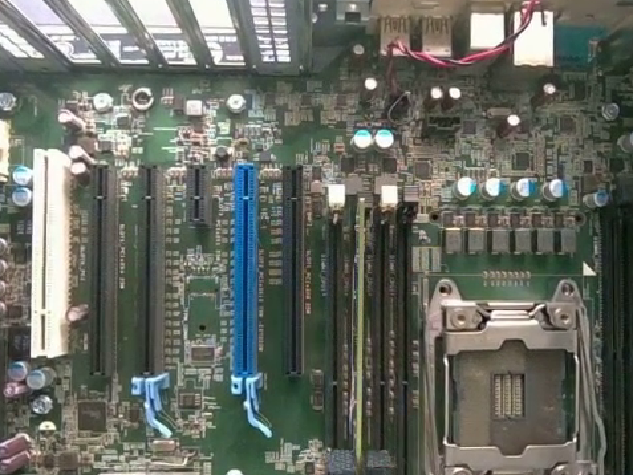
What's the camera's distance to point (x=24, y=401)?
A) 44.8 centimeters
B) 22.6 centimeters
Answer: B
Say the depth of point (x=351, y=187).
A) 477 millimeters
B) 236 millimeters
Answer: B
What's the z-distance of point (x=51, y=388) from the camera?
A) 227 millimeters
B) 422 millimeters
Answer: A
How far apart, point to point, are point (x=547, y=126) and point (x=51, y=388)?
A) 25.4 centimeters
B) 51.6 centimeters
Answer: A
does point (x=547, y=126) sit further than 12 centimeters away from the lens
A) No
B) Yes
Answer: B
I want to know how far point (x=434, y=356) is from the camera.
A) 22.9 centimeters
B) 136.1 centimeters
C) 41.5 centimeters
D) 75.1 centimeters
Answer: A
